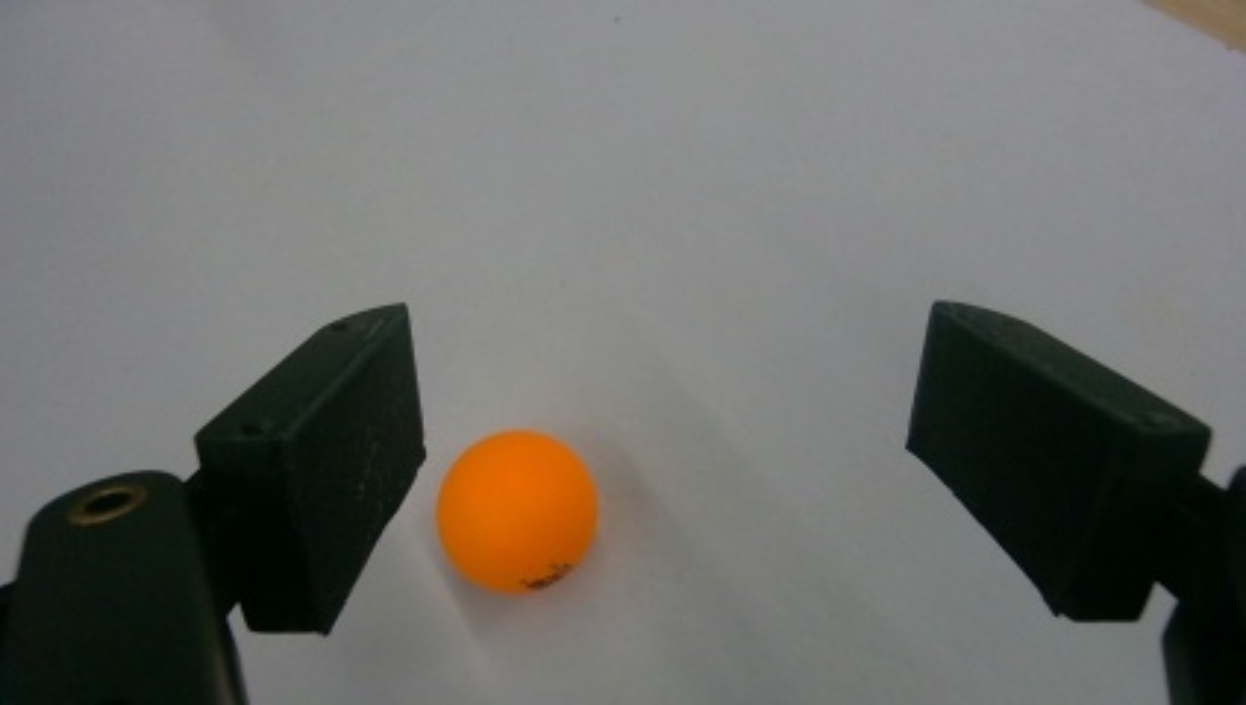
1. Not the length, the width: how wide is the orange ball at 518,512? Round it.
Around 4 cm across.
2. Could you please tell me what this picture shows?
A small orange ball with a dark printed mark rests on a pale surface between the two dark jaws of a gripper.
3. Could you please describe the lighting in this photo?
Dim, soft and fairly even.
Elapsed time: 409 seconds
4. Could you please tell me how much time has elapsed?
409 seconds
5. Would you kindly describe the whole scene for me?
Two dark gripper jaws reach in from the lower left and lower right over a plain, pale grey-white surface. An orange ball with a dark mark near its bottom sits between them, closer to the left jaw. A bit of something tan shows in the top right corner.
